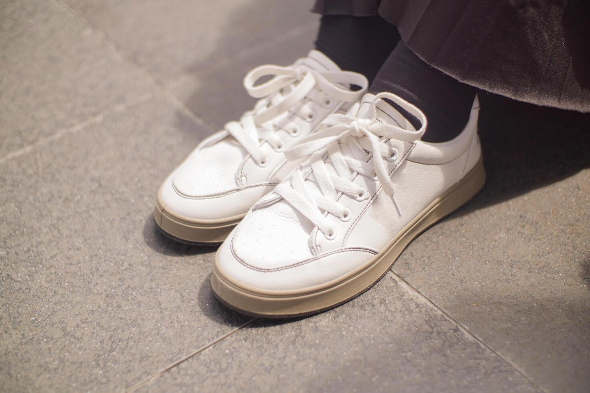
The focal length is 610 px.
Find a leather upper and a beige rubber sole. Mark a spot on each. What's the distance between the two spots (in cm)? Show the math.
Leather upper: at (358, 236), depth ≈ 49.2 cm
Beige rubber sole: at (357, 276), depth ≈ 49.4 cm
Difference across the image ≈ 3.3 cm
Depth difference = 49.4 - 49.2 = 0.2 cm
Total distance = sqrt(difference across the image^2 + depth difference^2) = sqrt(3.3^2 + 0.2^2) = 3.3 cm
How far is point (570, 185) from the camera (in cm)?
57.8
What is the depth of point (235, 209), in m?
0.536
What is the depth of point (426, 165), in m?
0.516
